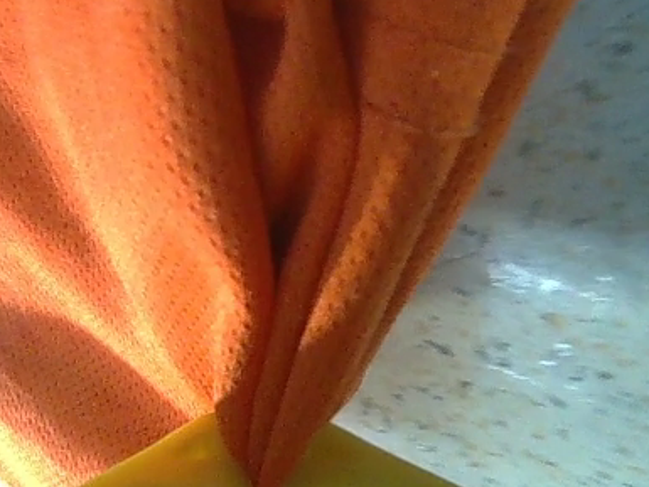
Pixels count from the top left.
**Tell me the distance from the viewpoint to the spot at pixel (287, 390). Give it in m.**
0.084 metres

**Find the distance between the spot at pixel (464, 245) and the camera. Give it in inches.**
4.8 inches

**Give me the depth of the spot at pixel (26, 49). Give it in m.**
0.113 metres

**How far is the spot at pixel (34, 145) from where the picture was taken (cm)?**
12.4 centimetres

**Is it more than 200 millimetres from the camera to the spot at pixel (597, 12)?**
no

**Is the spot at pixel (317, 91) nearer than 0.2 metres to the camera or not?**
yes

